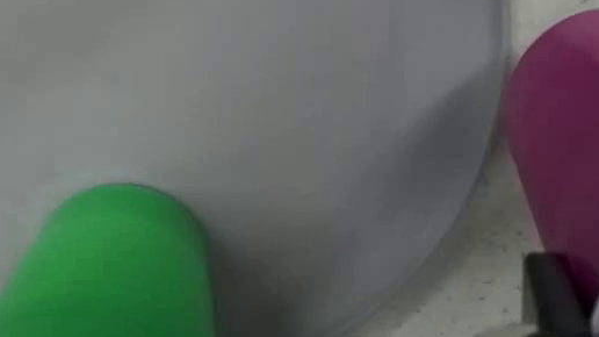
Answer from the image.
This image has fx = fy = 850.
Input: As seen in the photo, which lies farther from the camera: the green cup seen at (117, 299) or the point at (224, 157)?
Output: Comparing the point at (224, 157) and the green cup seen at (117, 299), the more distant object is the point at (224, 157).
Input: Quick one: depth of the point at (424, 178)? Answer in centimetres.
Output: The distance from the camera to the point at (424, 178) is 30.5 cm.
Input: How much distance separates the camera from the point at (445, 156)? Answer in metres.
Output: From the viewpoint of this photo, the point at (445, 156) is 0.301 m away.
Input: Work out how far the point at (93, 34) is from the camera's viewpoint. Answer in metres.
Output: Seen from the camera, the point at (93, 34) lies at a depth of 0.282 m.
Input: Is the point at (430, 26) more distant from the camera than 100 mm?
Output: Yes.
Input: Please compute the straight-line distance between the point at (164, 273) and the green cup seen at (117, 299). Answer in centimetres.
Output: A string stretched from the point at (164, 273) to the green cup seen at (117, 299) would measure 2.7 cm.
